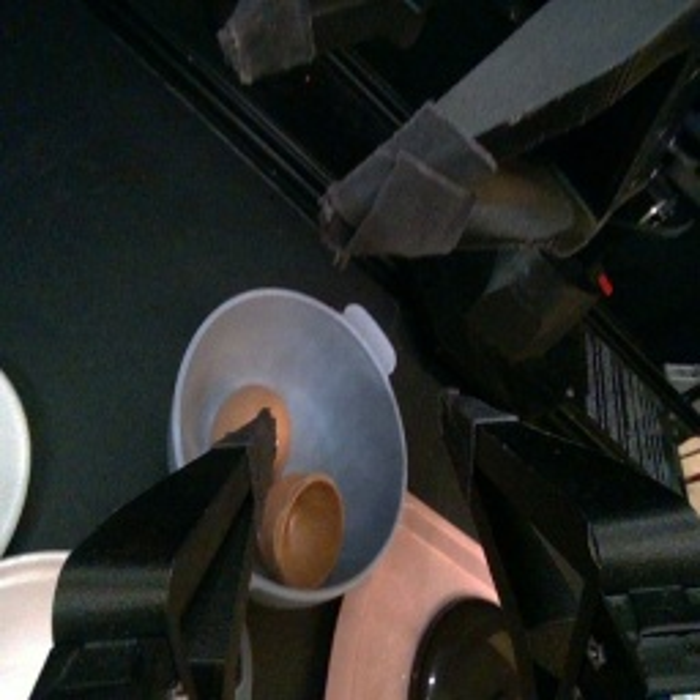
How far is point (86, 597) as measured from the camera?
0.07 meters

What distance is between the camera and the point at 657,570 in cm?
7.1

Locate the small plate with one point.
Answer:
[288,433]

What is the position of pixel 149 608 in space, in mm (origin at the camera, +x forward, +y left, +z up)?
(69, 33, -31)

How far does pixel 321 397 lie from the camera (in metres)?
0.27

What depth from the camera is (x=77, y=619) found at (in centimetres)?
6.8

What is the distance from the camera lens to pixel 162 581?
69 mm

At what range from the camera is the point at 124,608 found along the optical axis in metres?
0.07

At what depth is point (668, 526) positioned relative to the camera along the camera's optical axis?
0.07 m

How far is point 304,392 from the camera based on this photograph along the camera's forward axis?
0.27 metres
